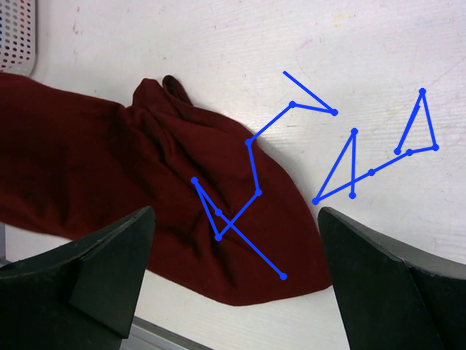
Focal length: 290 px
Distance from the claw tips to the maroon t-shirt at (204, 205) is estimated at eight inches.
